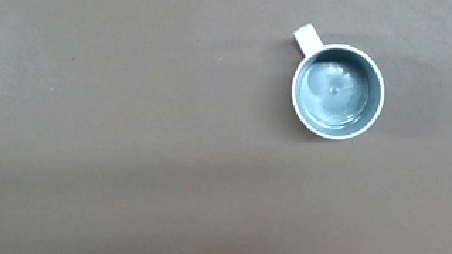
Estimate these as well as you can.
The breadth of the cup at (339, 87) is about 8.8 cm.
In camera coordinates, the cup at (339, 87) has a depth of 56.2 cm.
